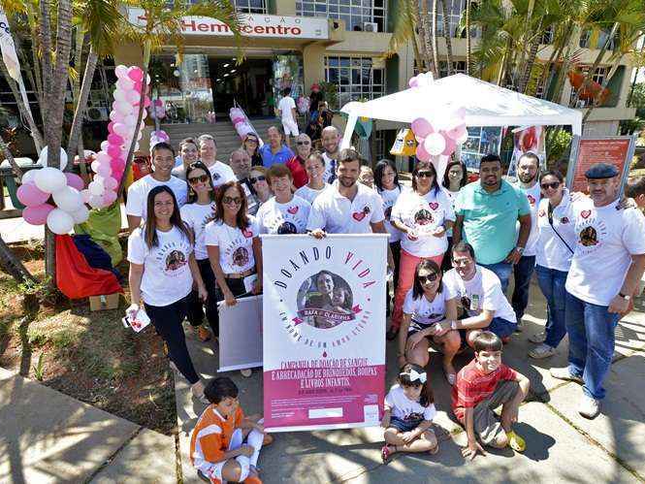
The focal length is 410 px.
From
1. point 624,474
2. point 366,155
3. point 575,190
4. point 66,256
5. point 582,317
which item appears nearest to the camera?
point 624,474

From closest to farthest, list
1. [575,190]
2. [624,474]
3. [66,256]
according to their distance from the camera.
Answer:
[624,474], [66,256], [575,190]

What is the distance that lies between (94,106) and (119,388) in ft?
47.6

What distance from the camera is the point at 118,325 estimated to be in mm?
4400

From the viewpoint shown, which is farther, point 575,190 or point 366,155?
point 366,155

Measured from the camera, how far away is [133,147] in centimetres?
585

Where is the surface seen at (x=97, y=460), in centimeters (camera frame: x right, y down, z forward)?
(-149, 145, 276)

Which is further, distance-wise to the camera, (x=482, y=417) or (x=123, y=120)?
(x=123, y=120)

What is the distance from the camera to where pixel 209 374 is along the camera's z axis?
360cm

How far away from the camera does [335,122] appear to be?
16.0m

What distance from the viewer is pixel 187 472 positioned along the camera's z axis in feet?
8.69

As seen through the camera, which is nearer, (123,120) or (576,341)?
(576,341)

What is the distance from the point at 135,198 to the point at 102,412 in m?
1.77

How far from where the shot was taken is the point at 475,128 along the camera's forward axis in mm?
8538

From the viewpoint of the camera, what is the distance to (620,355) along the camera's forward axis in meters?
3.69

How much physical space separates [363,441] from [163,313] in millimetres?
1696

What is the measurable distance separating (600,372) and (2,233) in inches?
368

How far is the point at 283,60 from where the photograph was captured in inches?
607

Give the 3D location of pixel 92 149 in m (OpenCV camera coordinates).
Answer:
(-7.61, -3.06, 13.82)

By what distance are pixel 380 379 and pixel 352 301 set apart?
62cm

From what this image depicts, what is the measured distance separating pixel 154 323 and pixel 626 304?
3321 mm

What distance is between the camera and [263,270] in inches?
113

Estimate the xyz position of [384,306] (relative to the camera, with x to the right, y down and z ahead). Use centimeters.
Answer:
(45, 47, 296)
